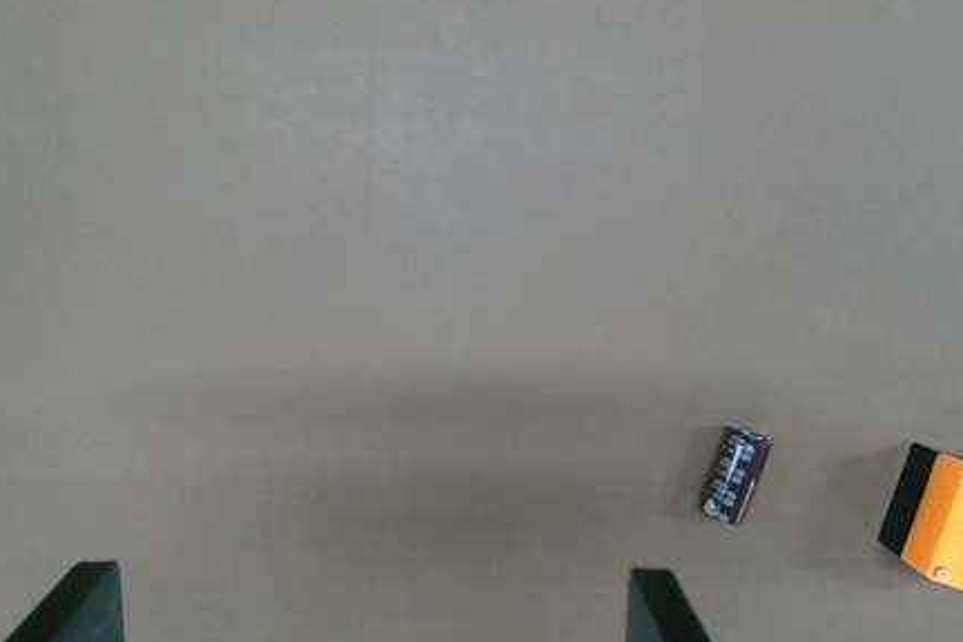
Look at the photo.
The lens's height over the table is 23.4 in.
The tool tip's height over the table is 17.1 in.
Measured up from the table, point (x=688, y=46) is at 0.0 in.
